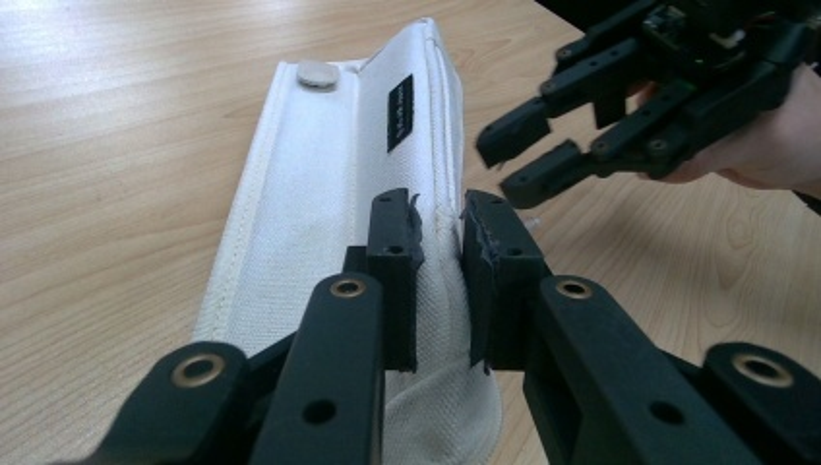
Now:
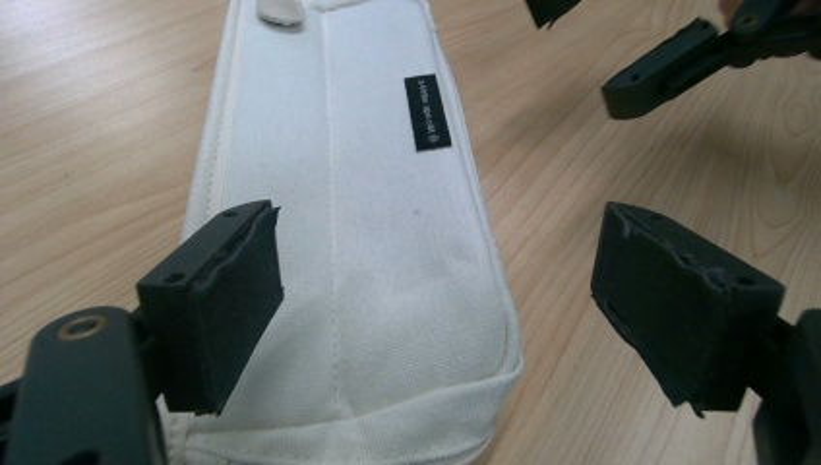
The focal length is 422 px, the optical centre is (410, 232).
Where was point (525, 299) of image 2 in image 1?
hidden
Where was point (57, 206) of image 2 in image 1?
[86, 226]
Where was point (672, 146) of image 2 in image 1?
[638, 244]
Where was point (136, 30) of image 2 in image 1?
[177, 71]
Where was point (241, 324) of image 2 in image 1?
on the gripper
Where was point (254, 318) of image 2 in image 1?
on the gripper
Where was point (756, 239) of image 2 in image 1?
[702, 335]
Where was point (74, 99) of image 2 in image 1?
[113, 127]
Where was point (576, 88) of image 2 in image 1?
hidden
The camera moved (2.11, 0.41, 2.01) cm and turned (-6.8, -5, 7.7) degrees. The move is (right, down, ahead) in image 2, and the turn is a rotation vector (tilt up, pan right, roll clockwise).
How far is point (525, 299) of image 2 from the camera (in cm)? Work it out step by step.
In image 1: hidden, so can't triangulate
Depth by eye ~ 17.9 cm
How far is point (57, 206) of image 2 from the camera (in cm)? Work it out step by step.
In image 1: (86, 226)
Lens distortion: small
Without the rotation = (86, 226) rotated by (6.8, 5, -7.7) degrees = (139, 216)
Shift in x = 139 - 57 = 82 px
Pixels from centre = 139 - 410 = -271 px
Depth = (focal length * move right - pixels from centre * move ahead) / shift = (422 * 2.11 - (-271) * 2.01) / 82 = (890.42 - (-544.71)) / 82 = 1435.13 / 82 = 17.5 cm
